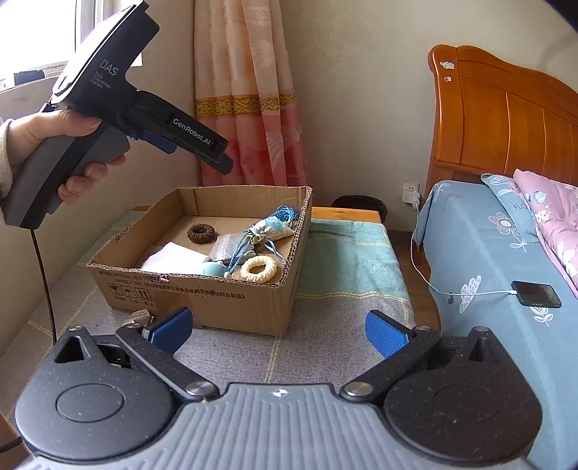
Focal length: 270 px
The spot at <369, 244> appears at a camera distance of 41.0 cm.
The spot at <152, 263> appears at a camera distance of 35.3 cm.
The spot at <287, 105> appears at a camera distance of 87.0 cm.
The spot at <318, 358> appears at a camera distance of 25.2 cm.
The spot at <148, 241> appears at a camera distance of 39.7 cm.
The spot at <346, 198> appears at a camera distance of 123.4 cm.
